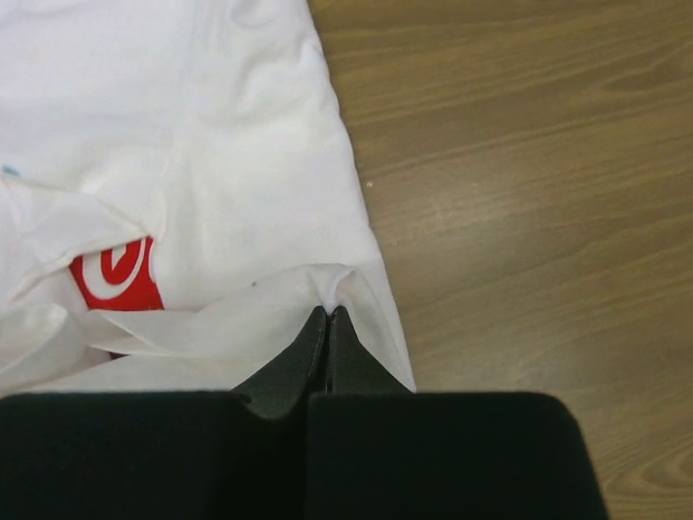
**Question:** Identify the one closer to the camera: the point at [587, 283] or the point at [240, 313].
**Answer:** The point at [240, 313].

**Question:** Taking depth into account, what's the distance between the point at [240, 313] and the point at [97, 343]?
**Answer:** 86 mm.

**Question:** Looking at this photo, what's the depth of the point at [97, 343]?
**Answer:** 202 mm.

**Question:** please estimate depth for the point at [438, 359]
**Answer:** 229 mm.

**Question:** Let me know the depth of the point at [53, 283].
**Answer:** 215 mm.

